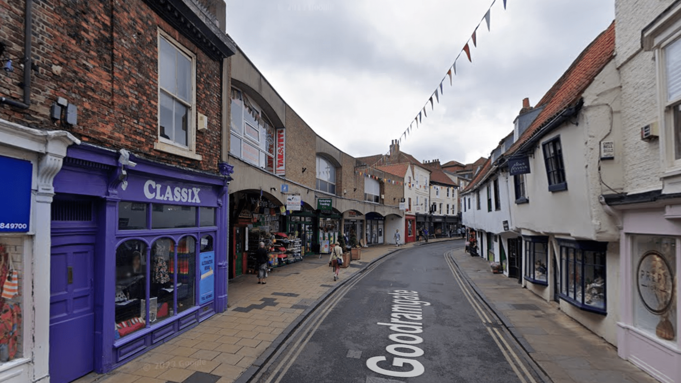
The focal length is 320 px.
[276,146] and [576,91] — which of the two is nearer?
[576,91]

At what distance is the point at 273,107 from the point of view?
1487 centimetres

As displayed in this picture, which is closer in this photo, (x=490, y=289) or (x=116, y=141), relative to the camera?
(x=116, y=141)

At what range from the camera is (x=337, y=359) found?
20.8 feet

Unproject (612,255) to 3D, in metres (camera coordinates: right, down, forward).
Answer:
(6.08, 1.44, 7.18)

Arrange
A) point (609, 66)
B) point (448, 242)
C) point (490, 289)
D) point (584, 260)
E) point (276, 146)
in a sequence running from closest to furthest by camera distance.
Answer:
point (609, 66) < point (584, 260) < point (490, 289) < point (276, 146) < point (448, 242)

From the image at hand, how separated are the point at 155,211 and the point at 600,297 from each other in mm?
10483

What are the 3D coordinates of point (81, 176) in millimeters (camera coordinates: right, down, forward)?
(-4212, -251, 5215)

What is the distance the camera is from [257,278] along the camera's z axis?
13.9 m

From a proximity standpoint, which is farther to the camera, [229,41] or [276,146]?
[276,146]

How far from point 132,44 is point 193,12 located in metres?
1.97

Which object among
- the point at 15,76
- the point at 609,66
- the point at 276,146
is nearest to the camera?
the point at 15,76

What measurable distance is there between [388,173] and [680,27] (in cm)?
3032

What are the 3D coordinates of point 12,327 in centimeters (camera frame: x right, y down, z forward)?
(-443, 184, 433)

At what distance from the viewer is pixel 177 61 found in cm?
764

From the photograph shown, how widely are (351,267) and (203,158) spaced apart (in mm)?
11846

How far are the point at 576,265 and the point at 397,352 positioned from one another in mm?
5589

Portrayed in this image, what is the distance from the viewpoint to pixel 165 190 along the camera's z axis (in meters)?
6.93

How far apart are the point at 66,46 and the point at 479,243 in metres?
26.6

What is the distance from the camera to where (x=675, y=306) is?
18.0ft

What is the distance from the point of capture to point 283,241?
55.8 feet

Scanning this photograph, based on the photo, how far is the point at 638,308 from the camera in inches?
249

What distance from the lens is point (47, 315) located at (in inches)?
181
